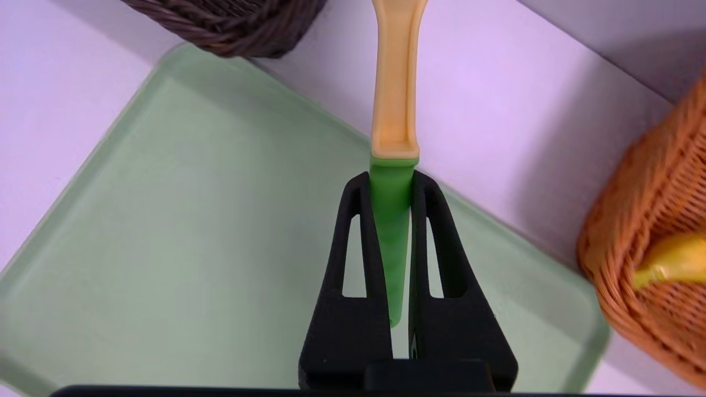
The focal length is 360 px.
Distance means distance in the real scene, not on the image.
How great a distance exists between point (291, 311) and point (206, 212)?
0.310 ft

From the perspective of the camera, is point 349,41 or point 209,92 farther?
point 349,41

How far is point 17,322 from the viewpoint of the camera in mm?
244

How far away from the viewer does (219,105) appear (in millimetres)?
265

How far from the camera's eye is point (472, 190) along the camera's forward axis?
27.6 cm

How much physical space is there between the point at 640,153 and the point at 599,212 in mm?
49

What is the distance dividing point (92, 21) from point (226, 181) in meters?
0.16

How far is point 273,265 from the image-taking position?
0.26m

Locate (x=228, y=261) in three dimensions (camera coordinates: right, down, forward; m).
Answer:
(-0.091, 0.043, 0.256)

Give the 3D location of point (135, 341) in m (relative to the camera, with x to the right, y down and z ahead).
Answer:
(-0.153, 0.098, 0.247)

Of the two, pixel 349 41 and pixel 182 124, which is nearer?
pixel 182 124

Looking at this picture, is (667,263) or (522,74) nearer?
(667,263)

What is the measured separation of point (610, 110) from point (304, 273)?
278 millimetres

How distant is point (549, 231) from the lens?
27.6cm

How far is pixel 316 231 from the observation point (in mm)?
262

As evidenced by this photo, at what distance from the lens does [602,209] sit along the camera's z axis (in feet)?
0.83

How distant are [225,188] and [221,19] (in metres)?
0.12

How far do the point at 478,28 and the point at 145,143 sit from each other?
27.6 cm

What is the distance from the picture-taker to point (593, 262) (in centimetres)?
22.9

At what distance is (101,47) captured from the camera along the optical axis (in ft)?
0.87

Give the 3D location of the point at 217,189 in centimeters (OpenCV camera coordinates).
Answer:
(-10.1, -0.8, 26.0)
